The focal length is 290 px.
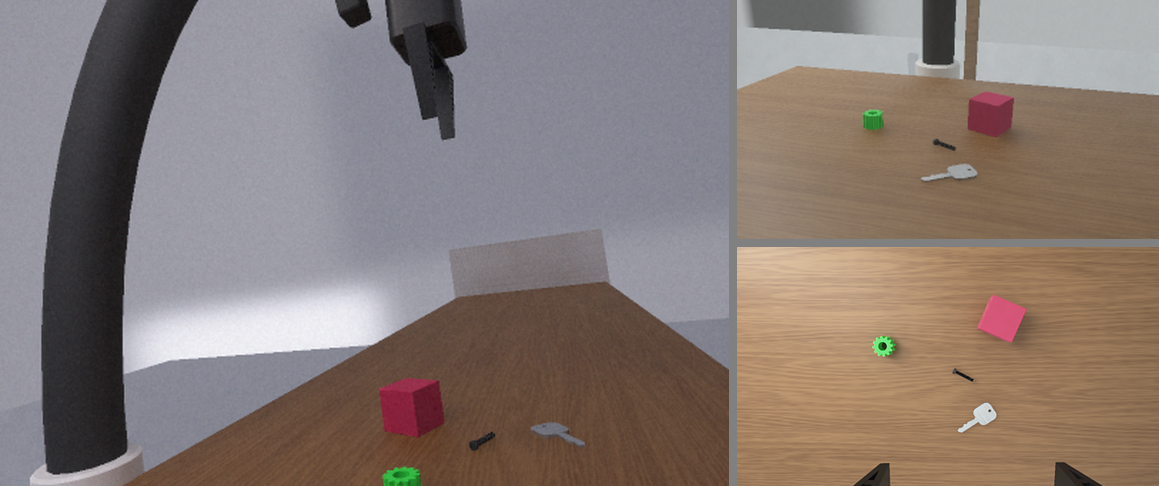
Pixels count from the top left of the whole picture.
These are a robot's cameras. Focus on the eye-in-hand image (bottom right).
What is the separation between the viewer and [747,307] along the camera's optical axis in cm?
38.4

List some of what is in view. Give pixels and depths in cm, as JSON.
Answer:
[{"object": "bolt", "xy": [962, 374], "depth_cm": 38.0}, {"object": "key", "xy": [980, 416], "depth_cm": 38.9}, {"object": "block", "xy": [1001, 319], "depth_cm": 33.4}, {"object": "gear", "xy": [880, 347], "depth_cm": 37.6}]

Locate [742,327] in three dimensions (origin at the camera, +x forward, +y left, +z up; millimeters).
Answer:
(388, 273, 51)

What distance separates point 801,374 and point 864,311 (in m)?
0.12

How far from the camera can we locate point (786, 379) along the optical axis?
394mm

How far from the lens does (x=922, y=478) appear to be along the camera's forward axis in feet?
1.33

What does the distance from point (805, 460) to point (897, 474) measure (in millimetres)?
131

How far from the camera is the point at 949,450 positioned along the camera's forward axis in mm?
399

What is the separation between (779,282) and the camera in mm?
379

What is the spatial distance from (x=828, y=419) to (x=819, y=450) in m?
0.05

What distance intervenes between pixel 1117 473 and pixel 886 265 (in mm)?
419

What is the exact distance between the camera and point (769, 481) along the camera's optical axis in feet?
1.35

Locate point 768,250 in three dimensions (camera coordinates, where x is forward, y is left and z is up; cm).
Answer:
(37.5, 23.0, 14.8)

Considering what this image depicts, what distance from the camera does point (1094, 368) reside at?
1.243 feet

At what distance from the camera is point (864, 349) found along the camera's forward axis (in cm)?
38.6
